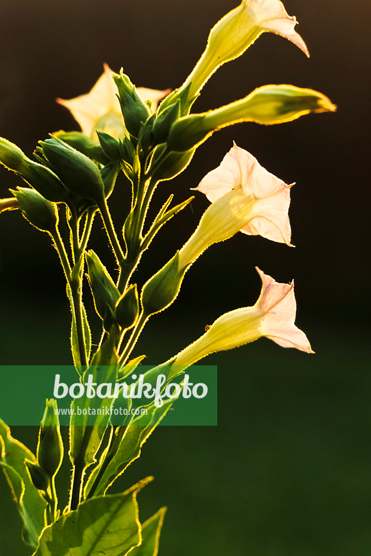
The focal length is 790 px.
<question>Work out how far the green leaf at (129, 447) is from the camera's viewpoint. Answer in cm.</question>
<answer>22.7 centimeters.</answer>
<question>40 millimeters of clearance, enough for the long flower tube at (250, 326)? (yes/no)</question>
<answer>Yes.</answer>
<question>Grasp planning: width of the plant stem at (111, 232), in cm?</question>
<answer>0.3 centimeters.</answer>
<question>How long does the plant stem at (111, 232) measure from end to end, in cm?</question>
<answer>2.0 centimeters.</answer>
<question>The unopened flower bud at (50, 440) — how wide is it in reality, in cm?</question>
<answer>0.7 centimeters.</answer>
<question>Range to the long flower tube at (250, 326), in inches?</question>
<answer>10.2 inches.</answer>
